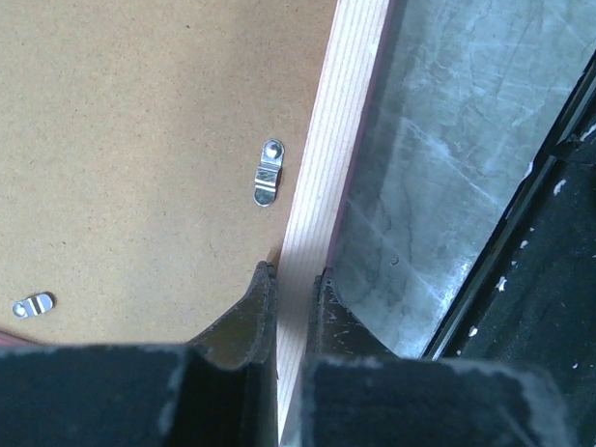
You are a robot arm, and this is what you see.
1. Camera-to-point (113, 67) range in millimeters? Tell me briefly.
In this image, the depth of point (113, 67) is roughly 153 millimetres.
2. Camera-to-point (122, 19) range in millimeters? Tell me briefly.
In this image, the depth of point (122, 19) is roughly 149 millimetres.
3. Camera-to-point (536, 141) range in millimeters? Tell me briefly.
In this image, the depth of point (536, 141) is roughly 133 millimetres.
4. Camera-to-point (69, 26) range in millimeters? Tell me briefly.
In this image, the depth of point (69, 26) is roughly 154 millimetres.
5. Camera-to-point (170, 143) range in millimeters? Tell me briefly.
In this image, the depth of point (170, 143) is roughly 154 millimetres.
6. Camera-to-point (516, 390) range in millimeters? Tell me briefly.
In this image, the depth of point (516, 390) is roughly 31 millimetres.
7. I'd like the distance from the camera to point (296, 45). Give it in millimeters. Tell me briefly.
From where the picture was taken, point (296, 45) is about 138 millimetres away.
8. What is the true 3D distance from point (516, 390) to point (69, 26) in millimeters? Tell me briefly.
distance from point (516, 390) to point (69, 26) is roughly 179 millimetres
